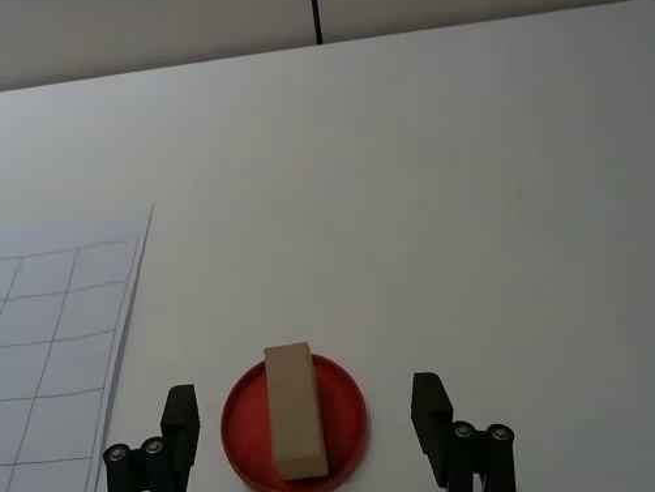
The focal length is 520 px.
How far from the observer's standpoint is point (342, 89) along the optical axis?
0.38m

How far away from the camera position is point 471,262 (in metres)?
0.28

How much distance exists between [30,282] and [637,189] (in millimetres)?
356

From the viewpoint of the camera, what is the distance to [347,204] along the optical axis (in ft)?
1.03

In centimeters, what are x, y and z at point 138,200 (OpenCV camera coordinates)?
(-12.4, -3.0, 33.1)

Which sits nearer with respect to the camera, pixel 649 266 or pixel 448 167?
pixel 649 266

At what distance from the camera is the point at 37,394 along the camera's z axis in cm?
25.0

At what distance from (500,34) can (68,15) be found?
33.4 cm

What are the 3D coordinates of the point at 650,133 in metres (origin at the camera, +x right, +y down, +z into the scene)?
(0.194, -0.068, 0.326)

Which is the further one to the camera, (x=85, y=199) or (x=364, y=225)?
(x=85, y=199)

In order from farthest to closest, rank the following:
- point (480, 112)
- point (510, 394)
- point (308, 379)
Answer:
point (480, 112) > point (510, 394) > point (308, 379)

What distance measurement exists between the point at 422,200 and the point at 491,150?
59 mm

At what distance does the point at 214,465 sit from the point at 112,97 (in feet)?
1.02

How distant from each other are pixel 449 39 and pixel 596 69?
0.341 ft

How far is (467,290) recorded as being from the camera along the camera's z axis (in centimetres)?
26.9

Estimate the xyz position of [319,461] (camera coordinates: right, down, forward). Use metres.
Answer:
(-0.003, 0.078, 0.183)

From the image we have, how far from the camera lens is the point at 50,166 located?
0.36m

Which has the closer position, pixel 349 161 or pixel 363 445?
pixel 363 445

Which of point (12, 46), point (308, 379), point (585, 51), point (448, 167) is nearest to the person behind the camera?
point (308, 379)

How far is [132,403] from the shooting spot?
0.24 m

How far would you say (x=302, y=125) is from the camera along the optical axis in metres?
0.36

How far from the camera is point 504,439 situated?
14.7 cm

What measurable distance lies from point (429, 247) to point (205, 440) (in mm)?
154
